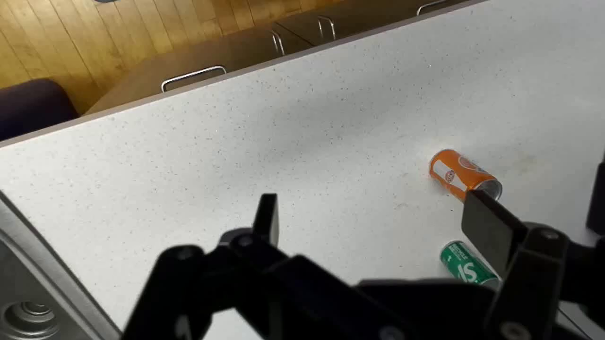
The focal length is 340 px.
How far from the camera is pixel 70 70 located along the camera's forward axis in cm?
116.4

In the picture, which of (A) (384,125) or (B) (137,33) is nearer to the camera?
(A) (384,125)

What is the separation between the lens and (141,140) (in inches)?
17.74

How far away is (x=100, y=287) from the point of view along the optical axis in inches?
21.21

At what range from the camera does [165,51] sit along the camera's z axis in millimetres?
1202

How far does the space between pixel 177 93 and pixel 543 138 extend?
1.975 ft

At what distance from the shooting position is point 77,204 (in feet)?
1.545

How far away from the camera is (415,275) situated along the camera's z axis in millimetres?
692

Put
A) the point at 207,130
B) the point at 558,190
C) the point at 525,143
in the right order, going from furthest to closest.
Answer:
the point at 558,190
the point at 525,143
the point at 207,130

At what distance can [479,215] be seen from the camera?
0.148 meters

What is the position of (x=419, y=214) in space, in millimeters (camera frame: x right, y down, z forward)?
(205, 86, 620)

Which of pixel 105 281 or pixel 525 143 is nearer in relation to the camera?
pixel 105 281

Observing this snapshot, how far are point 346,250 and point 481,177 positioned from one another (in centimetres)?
25.9

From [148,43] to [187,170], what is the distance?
2.940 feet

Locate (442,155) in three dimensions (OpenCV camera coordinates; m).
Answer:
(0.221, -0.018, 0.558)

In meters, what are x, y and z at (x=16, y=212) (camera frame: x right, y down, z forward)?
(-0.382, 0.061, 0.456)

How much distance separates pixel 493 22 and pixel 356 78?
0.208m

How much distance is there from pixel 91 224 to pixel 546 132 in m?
0.740

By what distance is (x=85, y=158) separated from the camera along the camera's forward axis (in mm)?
446

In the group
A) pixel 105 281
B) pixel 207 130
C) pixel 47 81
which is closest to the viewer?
pixel 207 130

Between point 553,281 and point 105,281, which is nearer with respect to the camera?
point 553,281

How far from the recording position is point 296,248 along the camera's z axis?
59.1cm

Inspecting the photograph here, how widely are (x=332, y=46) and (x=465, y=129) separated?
0.869 ft
